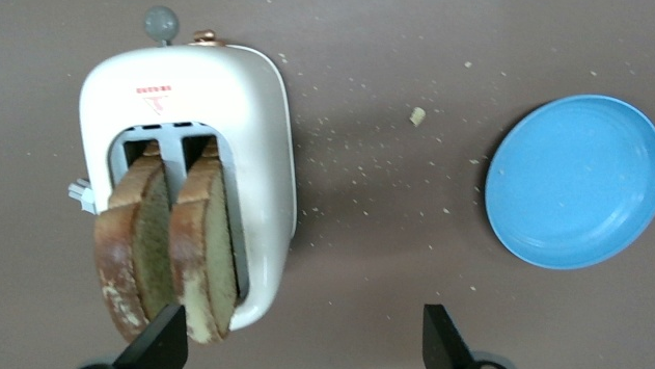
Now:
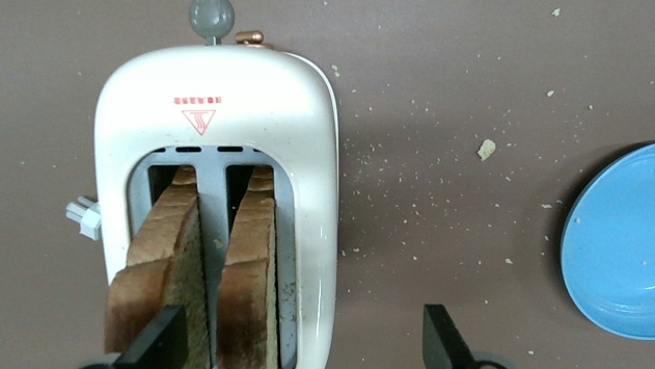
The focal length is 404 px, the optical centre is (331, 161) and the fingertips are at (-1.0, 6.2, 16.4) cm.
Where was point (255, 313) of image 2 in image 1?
[195, 231]
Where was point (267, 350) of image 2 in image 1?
[207, 258]
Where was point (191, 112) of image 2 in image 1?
[150, 99]
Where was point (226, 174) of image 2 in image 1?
[182, 144]
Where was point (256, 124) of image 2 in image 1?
[199, 104]
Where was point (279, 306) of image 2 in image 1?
[233, 243]
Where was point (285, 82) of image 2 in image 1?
[219, 71]
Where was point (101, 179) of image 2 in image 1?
[88, 156]
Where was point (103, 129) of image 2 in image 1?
[86, 117]
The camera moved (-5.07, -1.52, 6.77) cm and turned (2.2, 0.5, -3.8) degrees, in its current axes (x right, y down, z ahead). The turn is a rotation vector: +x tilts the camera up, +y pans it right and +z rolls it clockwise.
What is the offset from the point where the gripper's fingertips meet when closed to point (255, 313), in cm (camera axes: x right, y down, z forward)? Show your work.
Match in image 1: (195, 231)
Lens distortion: small
Without the rotation = (195, 231) rotated by (-2.2, -0.5, 3.8) degrees = (185, 238)
Parallax in y = 238 - 313 = -75 px
Pixels from centre = 238 - 161 = 77 px
Depth = (focal length * move down - pixels from centre * move ahead) / parallax = (404 * (-1.52) - 77 * 6.77) / (-75) = (-614.08 - 521.29) / (-75) = -1135.37 / (-75) = 15.1 cm
Right of the camera = (x - centre x) * depth / focal length = (255 - 331) * 15.1 / 404 = -2.8 cm
Down from the camera = (y - centre y) * depth / focal length = (313 - 161) * 15.1 / 404 = 5.7 cm
From the fingertips = (right, down, depth) - fingertips = (-2.8, 5.7, 15.1) - (-1.0, 6.2, 16.4) = (-1.8, -0.5, -1.3) cm
Between the fingers? yes
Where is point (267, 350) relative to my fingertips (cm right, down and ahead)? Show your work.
Match in image 1: (207, 258)
Lens distortion: small
Without the rotation = (207, 258) rotated by (-2.2, -0.5, 3.8) degrees = (195, 266)
Parallax in y = 266 - 350 = -84 px
Pixels from centre = 266 - 161 = 105 px
Depth = (focal length * move down - pixels from centre * move ahead) / parallax = (404 * (-1.52) - 105 * 6.77) / (-84) = (-614.08 - 710.85) / (-84) = -1324.93 / (-84) = 15.8 cm
Right of the camera = (x - centre x) * depth / focal length = (267 - 331) * 15.8 / 404 = -2.5 cm
Down from the camera = (y - centre y) * depth / focal length = (350 - 161) * 15.8 / 404 = 7.4 cm
From the fingertips = (right, down, depth) - fingertips = (-2.5, 7.4, 15.8) - (-1.0, 6.2, 16.4) = (-1.5, 1.2, -0.6) cm
Between the fingers? maybe
